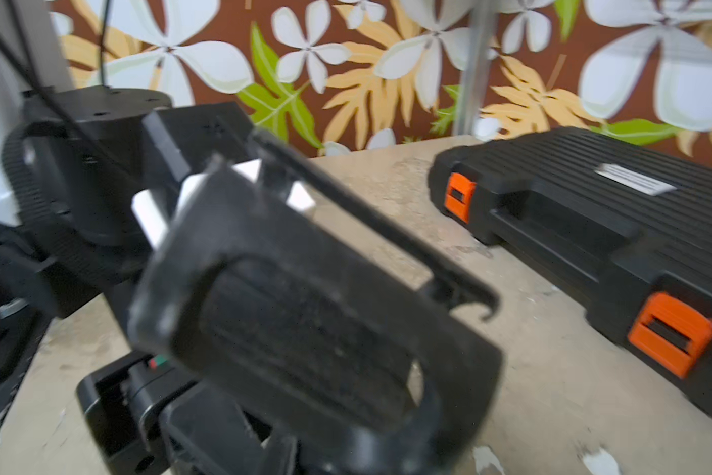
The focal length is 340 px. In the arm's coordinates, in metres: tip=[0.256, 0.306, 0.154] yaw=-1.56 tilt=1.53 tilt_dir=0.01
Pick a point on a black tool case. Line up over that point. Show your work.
Black tool case: at (685, 251)
Going straight down, the gripper lands: below the picture
Gap right in the picture ≈ 0.270 m
Gap up in the picture ≈ 0.165 m
Picture right, in the arm's axes = (cos(yaw), sin(yaw)) = (cos(-1.56), sin(-1.56)) = (0.011, -1.000)
Picture up, in the arm's axes = (-sin(yaw), cos(yaw)) = (1.000, 0.011)
Move = gap right × picture right + gap up × picture up = 0.270 × (0.011, -1.000) + 0.165 × (1.000, 0.011) = (0.168, -0.268) m
New position = tip + move = (0.256, 0.306) + (0.168, -0.268) = (0.424, 0.038) m
Distance to move = √(0.168² + (-0.268)²) = 0.316 m
Lined up before the move (within 0.02 m)? 0.316 ≥ 0.02, so no
